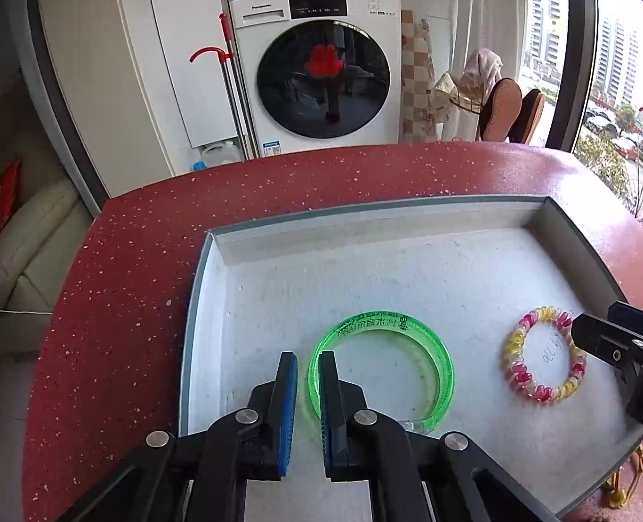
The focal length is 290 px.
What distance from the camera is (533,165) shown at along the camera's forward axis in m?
0.312

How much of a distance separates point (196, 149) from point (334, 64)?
0.645m

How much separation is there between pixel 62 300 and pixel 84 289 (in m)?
0.035

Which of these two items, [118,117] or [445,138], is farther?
[445,138]

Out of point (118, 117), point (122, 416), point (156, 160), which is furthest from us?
point (156, 160)

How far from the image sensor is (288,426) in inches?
2.85

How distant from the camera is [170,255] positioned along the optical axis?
0.231 metres

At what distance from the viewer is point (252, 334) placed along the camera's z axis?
170mm

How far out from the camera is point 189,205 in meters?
0.281

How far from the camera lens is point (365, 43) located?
0.839 meters

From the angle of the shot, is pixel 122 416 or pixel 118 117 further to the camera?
pixel 118 117

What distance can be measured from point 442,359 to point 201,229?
223 mm

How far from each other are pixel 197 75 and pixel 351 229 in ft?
3.396

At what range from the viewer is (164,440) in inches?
2.18

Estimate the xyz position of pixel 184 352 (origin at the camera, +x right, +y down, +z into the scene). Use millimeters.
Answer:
(-67, 44, 126)

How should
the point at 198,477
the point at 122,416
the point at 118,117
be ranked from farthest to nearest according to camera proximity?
the point at 118,117 > the point at 122,416 > the point at 198,477

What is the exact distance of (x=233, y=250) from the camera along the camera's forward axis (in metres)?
0.199

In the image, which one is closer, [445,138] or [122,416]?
[122,416]

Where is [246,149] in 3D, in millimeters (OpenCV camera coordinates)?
(-291, -448, 1072)

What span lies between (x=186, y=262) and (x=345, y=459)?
0.680ft

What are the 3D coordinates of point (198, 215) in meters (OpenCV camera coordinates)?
(-0.120, -0.047, 0.267)

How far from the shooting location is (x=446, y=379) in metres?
0.133

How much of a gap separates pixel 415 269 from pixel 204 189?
0.780 feet
